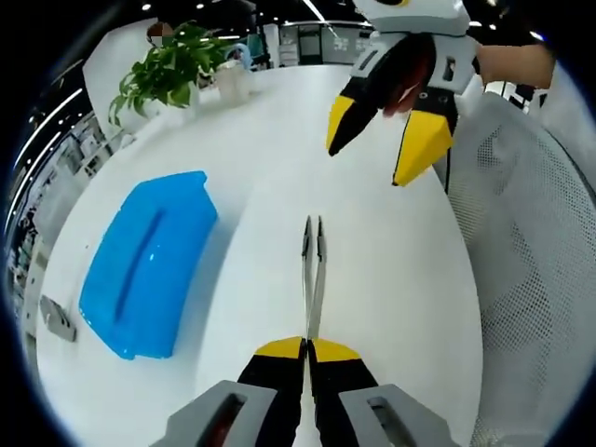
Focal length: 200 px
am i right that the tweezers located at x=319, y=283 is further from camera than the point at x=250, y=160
No

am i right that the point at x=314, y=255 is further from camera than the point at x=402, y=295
Yes

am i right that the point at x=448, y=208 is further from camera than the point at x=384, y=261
Yes

